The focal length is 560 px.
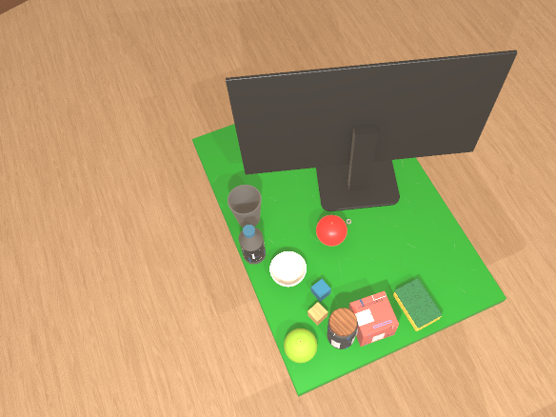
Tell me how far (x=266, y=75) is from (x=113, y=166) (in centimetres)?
158.7

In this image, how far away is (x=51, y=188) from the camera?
2.522m

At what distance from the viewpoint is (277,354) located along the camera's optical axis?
2.126m

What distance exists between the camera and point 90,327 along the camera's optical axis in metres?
2.218

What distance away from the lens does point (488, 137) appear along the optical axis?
8.259 feet

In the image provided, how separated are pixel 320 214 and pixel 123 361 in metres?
1.084

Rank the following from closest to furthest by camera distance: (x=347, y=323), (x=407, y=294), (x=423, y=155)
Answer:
(x=347, y=323), (x=407, y=294), (x=423, y=155)

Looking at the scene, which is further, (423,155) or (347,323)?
(423,155)

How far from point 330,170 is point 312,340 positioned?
50.1cm

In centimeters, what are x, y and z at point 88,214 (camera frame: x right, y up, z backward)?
(-82.0, -2.6, -245.1)

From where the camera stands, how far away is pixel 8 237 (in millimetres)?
2423

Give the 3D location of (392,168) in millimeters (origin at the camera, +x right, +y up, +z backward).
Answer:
(328, 115, -1581)

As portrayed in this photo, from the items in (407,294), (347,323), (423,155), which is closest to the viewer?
(347,323)

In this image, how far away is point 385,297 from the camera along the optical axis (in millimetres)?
1323

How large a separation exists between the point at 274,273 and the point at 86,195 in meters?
1.360

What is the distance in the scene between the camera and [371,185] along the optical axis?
155.9 cm

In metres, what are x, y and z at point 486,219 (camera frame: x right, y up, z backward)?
(0.882, -0.046, -2.330)

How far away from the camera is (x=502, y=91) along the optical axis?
2.633m

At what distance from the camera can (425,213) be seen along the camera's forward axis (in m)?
1.520

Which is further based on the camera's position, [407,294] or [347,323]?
[407,294]

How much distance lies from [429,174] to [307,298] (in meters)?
1.237

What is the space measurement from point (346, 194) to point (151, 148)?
132.1cm
